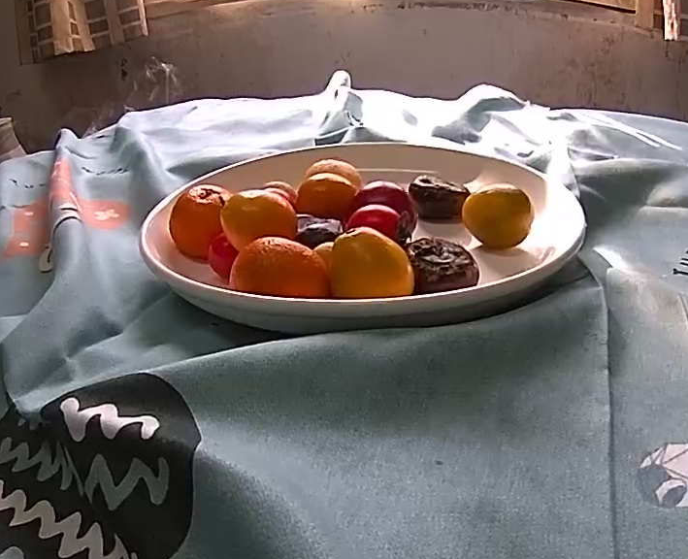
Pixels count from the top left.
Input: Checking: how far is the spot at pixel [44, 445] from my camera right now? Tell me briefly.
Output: Roughly 230 mm.
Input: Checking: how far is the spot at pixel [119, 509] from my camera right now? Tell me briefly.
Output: Roughly 176 mm.
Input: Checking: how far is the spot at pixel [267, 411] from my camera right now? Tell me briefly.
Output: Roughly 209 mm.
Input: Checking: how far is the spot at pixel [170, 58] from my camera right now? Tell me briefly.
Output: Roughly 1268 mm.
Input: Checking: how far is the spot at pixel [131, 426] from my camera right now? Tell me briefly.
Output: Roughly 182 mm.
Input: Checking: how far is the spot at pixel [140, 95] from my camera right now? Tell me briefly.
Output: Roughly 1213 mm.
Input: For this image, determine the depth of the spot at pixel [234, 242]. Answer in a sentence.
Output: The camera is 296 mm from the spot at pixel [234, 242].
